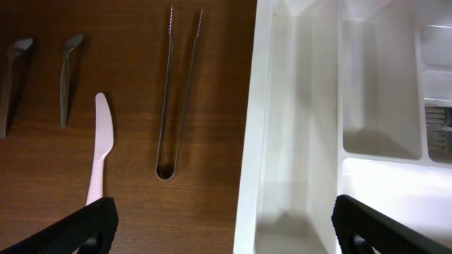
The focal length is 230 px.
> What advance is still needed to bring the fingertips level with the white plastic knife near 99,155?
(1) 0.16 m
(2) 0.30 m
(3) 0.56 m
1
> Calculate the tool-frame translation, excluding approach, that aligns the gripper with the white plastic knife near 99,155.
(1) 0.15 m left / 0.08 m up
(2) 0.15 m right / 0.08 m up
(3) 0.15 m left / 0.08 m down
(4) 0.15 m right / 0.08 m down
3
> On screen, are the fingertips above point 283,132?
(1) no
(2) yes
1
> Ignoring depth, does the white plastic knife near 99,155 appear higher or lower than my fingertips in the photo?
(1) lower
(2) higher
2
